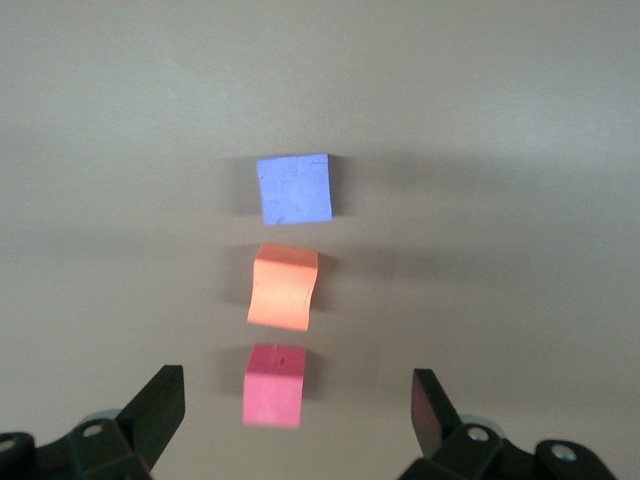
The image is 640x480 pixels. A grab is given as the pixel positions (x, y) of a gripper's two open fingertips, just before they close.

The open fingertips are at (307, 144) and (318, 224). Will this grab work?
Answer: Yes

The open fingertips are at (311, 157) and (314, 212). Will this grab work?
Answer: No

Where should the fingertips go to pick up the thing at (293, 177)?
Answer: [[254, 190], [341, 182]]

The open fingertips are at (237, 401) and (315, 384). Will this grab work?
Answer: Yes

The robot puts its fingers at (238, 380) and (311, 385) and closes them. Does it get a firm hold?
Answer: Yes

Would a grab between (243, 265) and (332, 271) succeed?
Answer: Yes

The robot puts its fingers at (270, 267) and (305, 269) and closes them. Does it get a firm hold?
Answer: No

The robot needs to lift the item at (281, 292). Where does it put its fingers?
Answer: [[247, 277], [322, 289]]

